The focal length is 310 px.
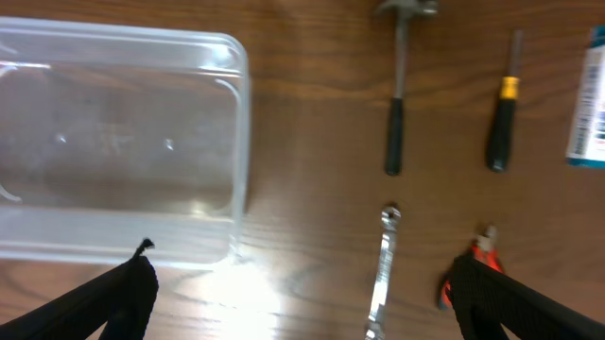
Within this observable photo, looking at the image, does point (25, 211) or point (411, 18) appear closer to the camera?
point (411, 18)

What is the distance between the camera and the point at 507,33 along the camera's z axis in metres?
0.321

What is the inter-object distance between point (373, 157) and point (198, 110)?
19.6 cm

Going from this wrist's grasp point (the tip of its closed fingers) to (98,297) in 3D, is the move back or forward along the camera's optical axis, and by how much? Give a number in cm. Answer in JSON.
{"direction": "back", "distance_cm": 2.3}

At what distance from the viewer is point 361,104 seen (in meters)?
0.329

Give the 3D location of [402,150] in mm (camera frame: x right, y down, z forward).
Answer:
(112, -20, 333)

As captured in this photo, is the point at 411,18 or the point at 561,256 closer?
the point at 411,18

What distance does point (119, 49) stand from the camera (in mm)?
324

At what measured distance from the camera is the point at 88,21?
0.321 meters

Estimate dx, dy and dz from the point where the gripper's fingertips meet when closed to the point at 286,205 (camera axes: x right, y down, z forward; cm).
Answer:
(-1.4, 0.6, 24.7)

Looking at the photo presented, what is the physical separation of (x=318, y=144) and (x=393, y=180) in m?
0.092

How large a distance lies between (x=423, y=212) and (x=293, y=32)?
241mm

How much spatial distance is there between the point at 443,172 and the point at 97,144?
0.382 metres

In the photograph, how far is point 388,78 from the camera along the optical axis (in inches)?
12.85

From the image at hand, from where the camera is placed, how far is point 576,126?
0.328 meters

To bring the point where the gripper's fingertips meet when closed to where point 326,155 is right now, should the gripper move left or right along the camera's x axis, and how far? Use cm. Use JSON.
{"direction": "right", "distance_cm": 3.0}

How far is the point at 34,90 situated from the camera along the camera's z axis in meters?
0.328

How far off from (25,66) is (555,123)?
57.4 centimetres

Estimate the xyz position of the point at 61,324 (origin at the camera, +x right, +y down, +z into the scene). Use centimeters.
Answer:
(-4.9, 3.2, 6.2)

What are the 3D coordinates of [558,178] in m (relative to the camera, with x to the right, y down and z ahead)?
(0.286, 0.010, 0.336)

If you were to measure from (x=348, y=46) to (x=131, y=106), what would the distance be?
241 millimetres

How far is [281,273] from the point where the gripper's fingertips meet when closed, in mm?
270

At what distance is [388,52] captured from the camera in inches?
12.74

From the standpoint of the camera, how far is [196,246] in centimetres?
34.7
